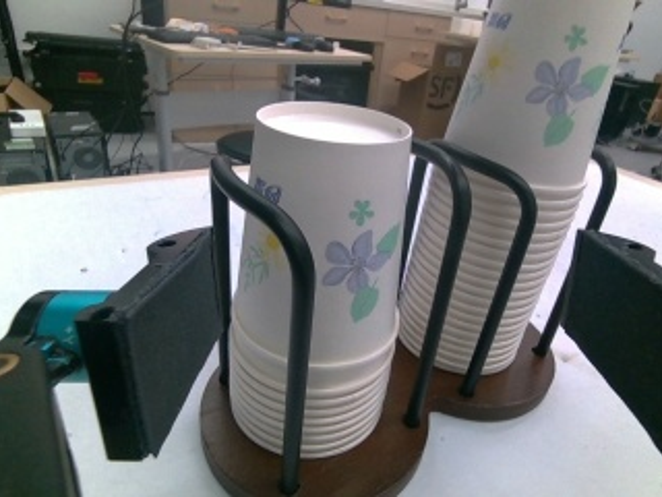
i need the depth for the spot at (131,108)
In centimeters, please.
244.2 cm
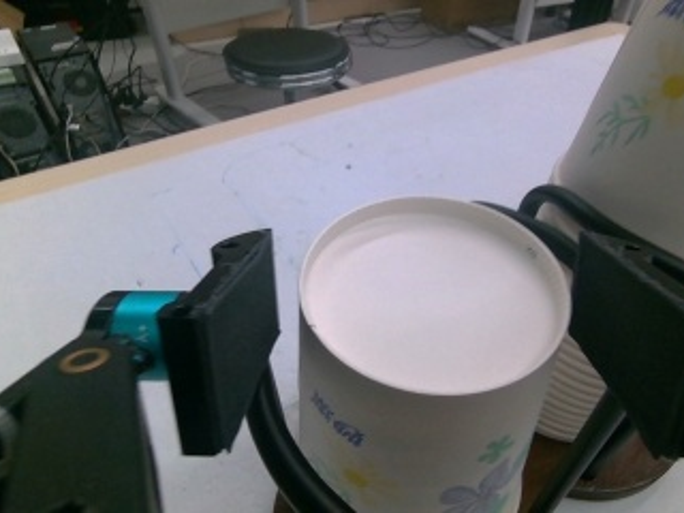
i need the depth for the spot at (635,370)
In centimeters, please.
7.6 cm
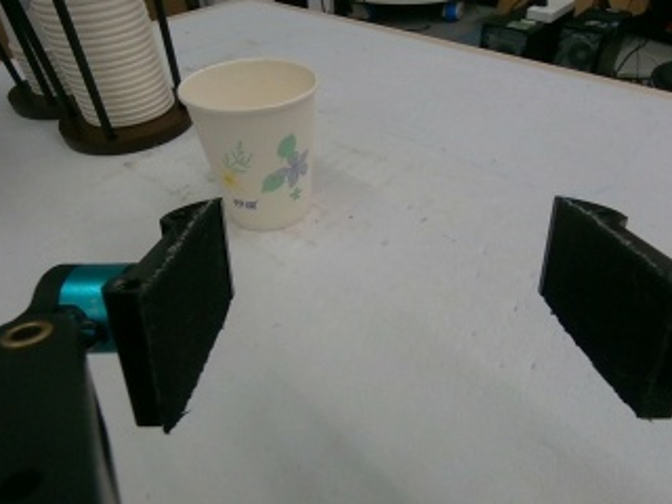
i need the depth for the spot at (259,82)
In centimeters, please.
27.1 cm
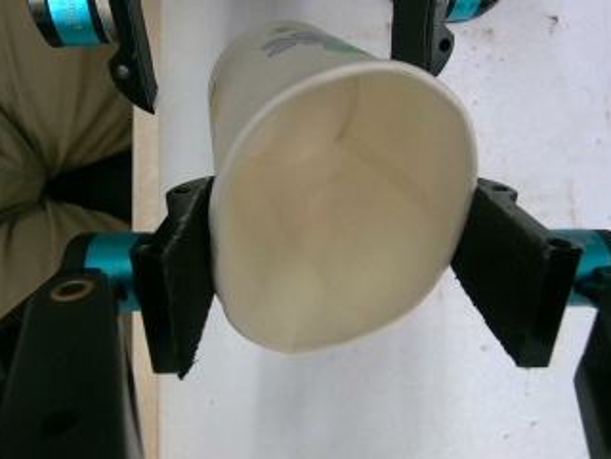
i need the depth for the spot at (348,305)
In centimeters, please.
11.3 cm
